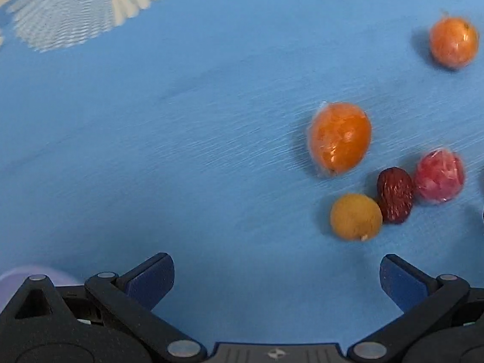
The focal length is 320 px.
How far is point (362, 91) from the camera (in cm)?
19.5
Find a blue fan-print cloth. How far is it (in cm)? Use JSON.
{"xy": [144, 58], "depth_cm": 22.2}
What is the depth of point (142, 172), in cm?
18.9
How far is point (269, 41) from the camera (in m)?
0.21
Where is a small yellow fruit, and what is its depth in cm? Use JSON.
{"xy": [355, 213], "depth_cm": 15.4}
